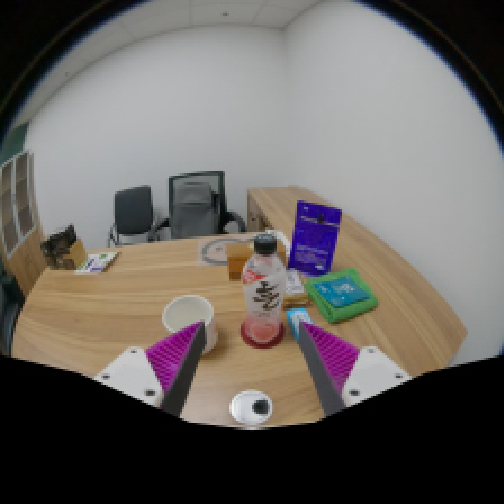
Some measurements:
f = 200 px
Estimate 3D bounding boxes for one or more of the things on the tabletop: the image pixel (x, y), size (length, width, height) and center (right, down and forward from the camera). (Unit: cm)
1. green cloth: [334, 316]; [16.1, 9.3, 2.7]; [20.4, 12.1, 41.1] cm

